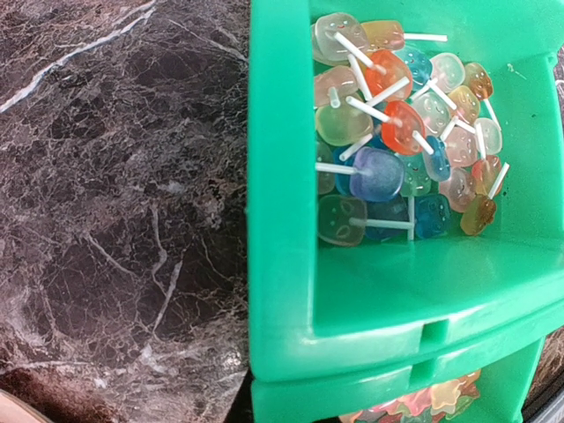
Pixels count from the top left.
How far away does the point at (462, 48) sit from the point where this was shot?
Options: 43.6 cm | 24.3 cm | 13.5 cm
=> 13.5 cm
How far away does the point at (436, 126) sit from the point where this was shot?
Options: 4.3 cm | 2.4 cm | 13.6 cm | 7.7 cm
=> 13.6 cm
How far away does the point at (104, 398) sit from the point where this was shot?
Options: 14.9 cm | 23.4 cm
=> 14.9 cm
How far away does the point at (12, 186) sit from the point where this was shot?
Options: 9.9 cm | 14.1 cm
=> 14.1 cm
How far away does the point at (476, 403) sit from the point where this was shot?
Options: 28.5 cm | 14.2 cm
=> 14.2 cm
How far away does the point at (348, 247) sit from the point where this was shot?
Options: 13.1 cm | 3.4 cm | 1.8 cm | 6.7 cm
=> 13.1 cm
